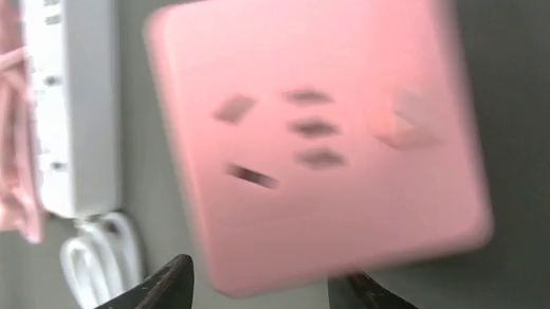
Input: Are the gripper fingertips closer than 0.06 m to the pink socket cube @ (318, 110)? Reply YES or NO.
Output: NO.
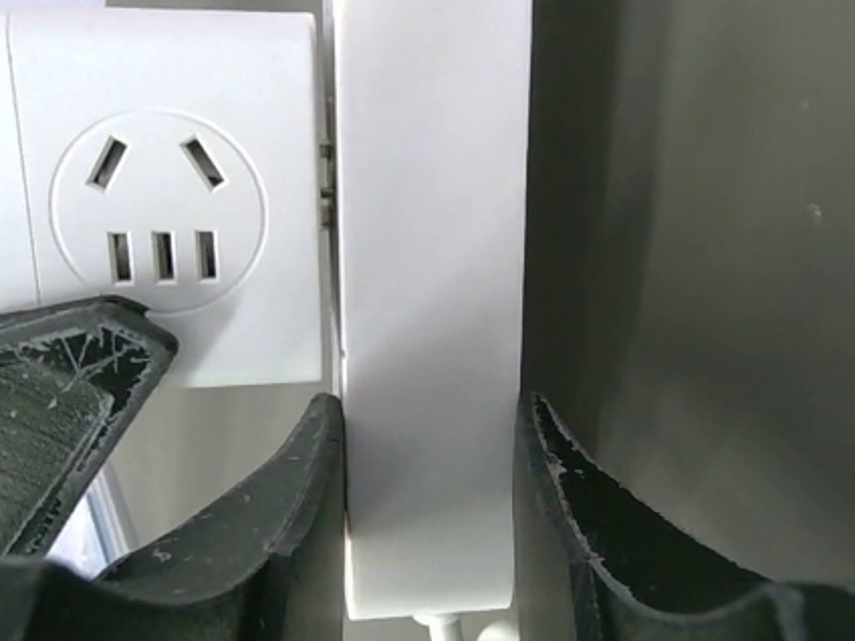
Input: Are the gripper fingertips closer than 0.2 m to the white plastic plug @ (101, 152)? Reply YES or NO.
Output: YES.
